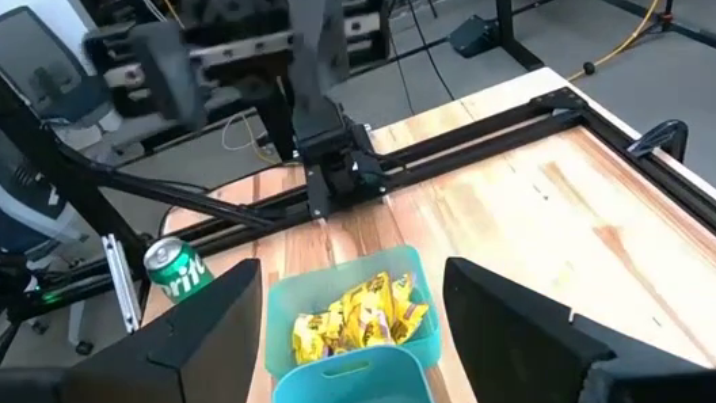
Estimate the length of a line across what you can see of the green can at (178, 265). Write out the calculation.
Physical size ≈ 6.1 cm
Endpoints: (158, 286), (193, 251)
Size in pixels = √((193 - 158)² + (286 - 251)²) = 49 px
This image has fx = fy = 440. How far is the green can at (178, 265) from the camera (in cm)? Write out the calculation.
Depth = focal length × physical size / size in pixels = 440 × 6.1 / 49 = 54.8 cm
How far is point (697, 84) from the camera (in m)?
1.810
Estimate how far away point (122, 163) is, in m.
3.203
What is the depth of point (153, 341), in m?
0.064
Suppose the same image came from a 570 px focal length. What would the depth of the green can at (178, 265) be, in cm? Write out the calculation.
Depth = focal length × physical size / size in pixels = 570 × 6.1 / 49 = 71.0 cm
